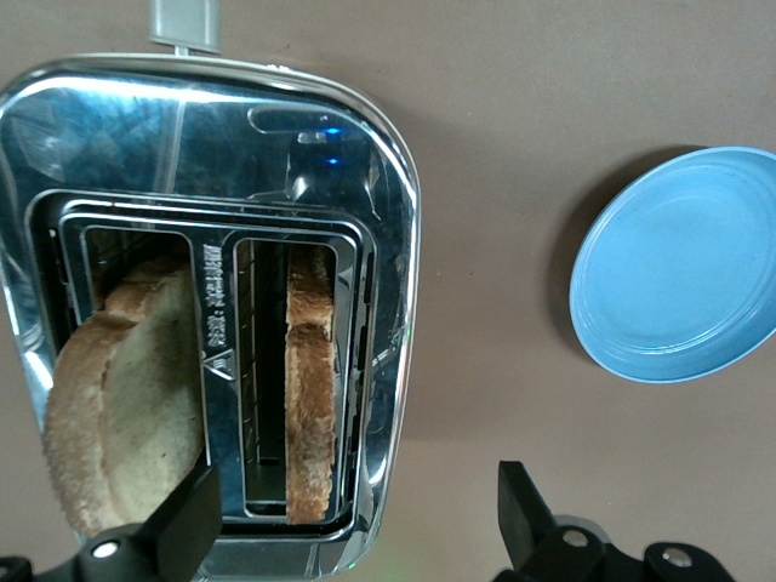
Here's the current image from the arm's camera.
Input: To line up the gripper with the toaster near 136,154, which way, left or right, should the toaster near 136,154 be moved in the camera's view?
Output: right
Input: The arm nudges the toaster near 136,154 directly toward the bottom bread slice near 308,346. In which image direction does the toaster near 136,154 move, right or left?
Output: right
